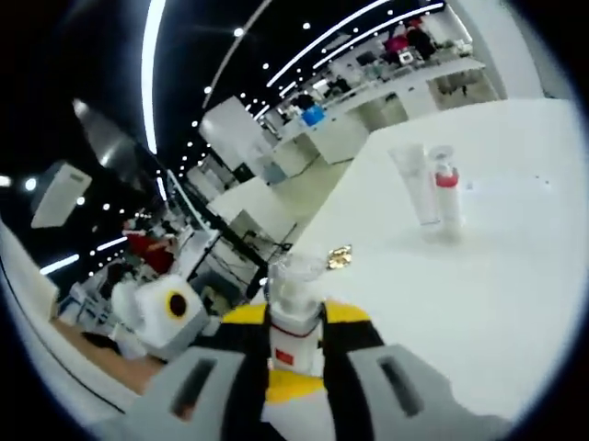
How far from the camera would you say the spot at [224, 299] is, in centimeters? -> Close to 167.1 cm.
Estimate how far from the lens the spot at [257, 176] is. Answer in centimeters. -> The camera is 209.3 cm from the spot at [257, 176].
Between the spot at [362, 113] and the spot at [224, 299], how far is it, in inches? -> Looks like 120.9 in.
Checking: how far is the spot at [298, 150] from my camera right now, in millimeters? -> Around 3723 mm.
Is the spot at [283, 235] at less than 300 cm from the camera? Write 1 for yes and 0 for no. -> 1
